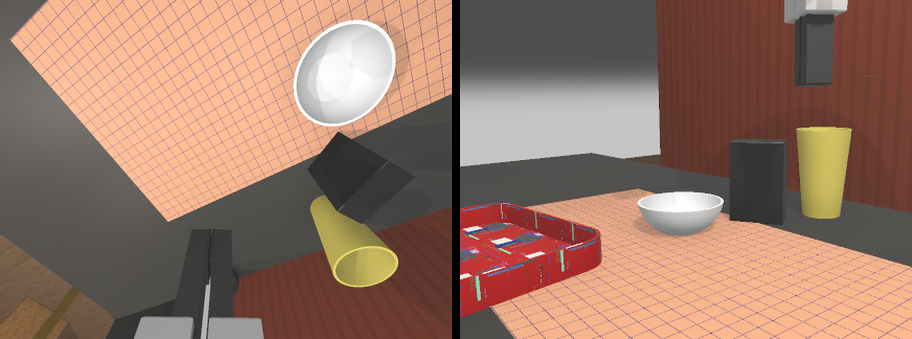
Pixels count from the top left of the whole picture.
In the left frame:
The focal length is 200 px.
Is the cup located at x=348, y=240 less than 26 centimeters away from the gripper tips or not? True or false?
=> true
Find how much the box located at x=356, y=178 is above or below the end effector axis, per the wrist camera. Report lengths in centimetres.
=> That's 1.3 centimeters up, gripper frame.
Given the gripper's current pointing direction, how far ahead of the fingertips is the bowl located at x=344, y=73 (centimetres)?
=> 15.0 centimeters from the fingertips.
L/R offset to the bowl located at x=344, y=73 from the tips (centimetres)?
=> Maybe 14.5 centimeters to the right.
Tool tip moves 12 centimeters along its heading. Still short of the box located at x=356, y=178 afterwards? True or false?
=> false
